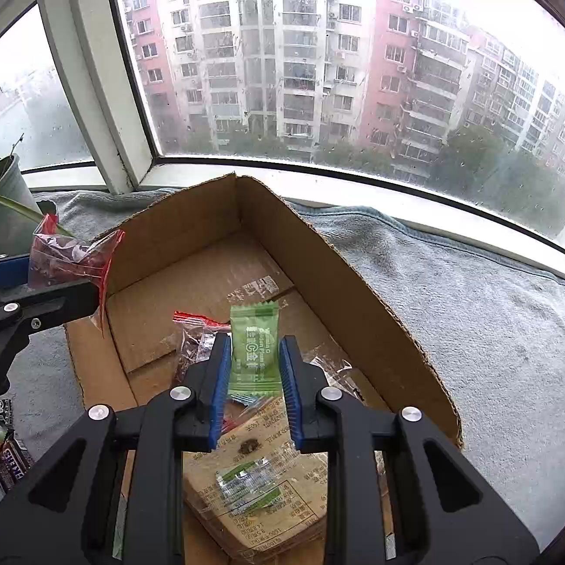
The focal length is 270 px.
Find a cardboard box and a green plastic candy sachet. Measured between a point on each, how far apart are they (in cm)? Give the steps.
Cardboard box: at (220, 244), depth ≈ 24.2 cm
Green plastic candy sachet: at (254, 375), depth ≈ 11.7 cm
Offset across the image ≈ 8.0 cm
Depth offset = 24.2 − 11.7 = 12.5 cm
Straight-line distance = √(offset across the image² + depth offset²) = √(8.0² + 12.5²) = 14.8 cm
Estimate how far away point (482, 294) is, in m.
0.20
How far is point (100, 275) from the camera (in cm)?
11.3
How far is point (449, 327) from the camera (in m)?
0.18
